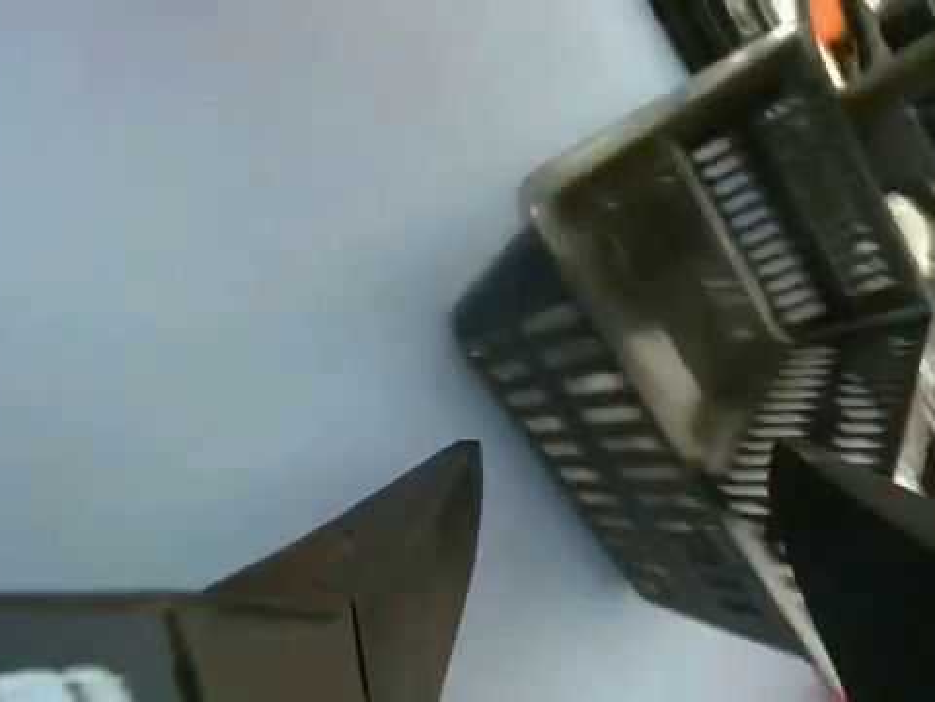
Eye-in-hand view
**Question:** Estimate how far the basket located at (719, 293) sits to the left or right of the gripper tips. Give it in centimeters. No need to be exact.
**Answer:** right: 4 cm

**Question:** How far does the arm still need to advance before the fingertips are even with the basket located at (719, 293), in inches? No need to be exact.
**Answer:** about 4 in

